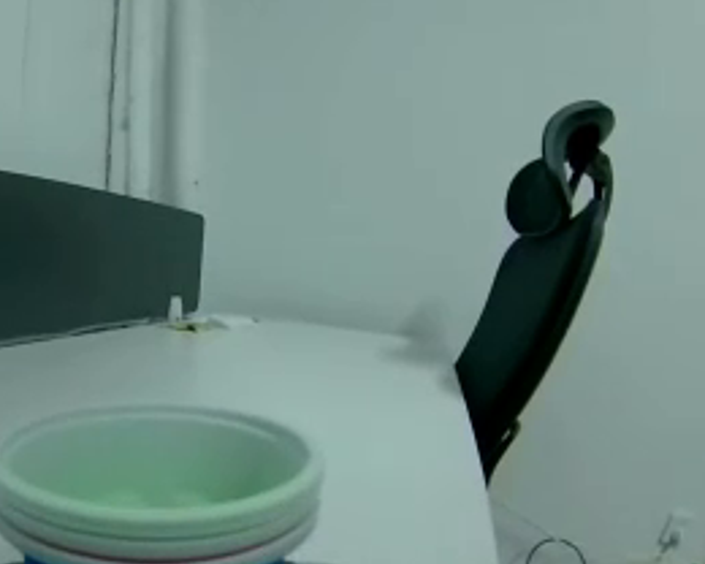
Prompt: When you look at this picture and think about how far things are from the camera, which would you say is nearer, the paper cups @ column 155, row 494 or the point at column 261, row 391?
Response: paper cups @ column 155, row 494

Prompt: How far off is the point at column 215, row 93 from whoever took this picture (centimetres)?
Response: 110.6

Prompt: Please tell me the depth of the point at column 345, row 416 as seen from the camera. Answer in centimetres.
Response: 39.5

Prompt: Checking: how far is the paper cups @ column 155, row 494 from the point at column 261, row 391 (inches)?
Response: 13.9

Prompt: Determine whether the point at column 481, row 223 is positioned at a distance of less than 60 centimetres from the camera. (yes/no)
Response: no

